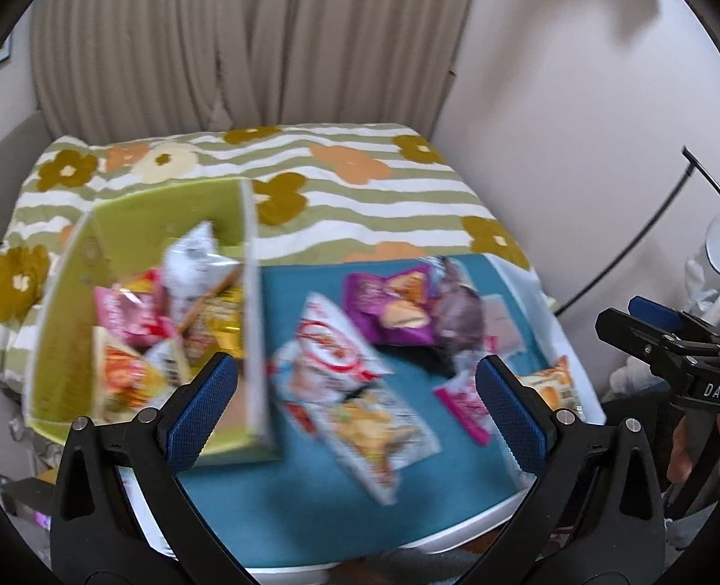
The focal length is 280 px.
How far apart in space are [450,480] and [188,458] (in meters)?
0.304

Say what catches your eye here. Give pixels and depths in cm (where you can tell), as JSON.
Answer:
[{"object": "white-red bag", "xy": [330, 353], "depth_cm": 26.4}, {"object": "purple bag", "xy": [386, 303], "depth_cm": 31.4}, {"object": "wall", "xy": [588, 132]}, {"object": "green-striped flowered cover", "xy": [358, 192], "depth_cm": 85.8}, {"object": "green cardboard box", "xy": [63, 307]}]

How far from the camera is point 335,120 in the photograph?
1.306 meters

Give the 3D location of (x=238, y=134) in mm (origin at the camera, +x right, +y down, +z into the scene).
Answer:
(-530, -680, 1012)

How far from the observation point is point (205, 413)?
0.257 ft

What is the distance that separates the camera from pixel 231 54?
0.793m

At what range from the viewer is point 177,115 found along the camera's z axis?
0.952 m

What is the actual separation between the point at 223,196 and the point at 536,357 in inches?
20.37

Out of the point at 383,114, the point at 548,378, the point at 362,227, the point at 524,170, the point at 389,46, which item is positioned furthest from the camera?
the point at 383,114

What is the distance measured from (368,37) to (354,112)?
44.4cm

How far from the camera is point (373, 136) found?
114.1cm

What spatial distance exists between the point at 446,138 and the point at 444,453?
143.0 cm

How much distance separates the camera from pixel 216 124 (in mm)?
1027

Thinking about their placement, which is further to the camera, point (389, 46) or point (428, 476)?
point (389, 46)

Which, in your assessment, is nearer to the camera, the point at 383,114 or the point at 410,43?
the point at 410,43

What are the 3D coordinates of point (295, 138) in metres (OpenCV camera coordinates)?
(-0.249, -0.586, 0.957)

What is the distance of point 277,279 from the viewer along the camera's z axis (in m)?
0.395

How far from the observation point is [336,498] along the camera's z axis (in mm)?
239
